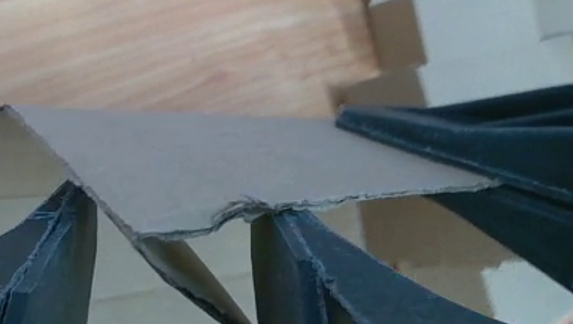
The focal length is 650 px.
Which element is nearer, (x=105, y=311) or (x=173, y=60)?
(x=105, y=311)

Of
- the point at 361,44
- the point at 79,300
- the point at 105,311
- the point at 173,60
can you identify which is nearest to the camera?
the point at 79,300

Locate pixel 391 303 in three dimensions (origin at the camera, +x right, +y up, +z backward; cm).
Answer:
(1.2, -1.7, -8.3)

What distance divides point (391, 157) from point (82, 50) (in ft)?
0.83

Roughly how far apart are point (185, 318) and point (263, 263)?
275 mm

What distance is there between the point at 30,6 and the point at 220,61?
13.4 cm

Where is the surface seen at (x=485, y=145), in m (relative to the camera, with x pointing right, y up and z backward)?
(0.049, 0.005, -0.173)

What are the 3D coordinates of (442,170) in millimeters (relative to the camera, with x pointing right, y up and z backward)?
(39, -2, -175)

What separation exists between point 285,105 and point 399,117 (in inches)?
10.90

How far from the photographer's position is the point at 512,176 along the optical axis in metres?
0.17

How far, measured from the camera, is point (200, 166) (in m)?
0.14

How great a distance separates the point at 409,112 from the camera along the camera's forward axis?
206 millimetres

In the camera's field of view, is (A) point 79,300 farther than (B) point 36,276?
Yes

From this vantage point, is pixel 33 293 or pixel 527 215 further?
pixel 527 215

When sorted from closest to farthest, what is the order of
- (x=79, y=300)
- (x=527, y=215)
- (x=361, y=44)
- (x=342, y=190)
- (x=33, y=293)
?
(x=33, y=293) → (x=79, y=300) → (x=342, y=190) → (x=527, y=215) → (x=361, y=44)

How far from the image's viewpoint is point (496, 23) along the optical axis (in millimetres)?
665

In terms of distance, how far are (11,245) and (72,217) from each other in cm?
1.6

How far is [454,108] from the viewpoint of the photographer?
0.687 feet

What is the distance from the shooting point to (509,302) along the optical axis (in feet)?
1.66

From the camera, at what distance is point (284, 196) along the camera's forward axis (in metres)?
0.13

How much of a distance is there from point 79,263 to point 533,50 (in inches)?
26.15

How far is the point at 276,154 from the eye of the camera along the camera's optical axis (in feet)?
0.53

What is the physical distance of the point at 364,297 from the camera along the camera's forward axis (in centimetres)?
8.5
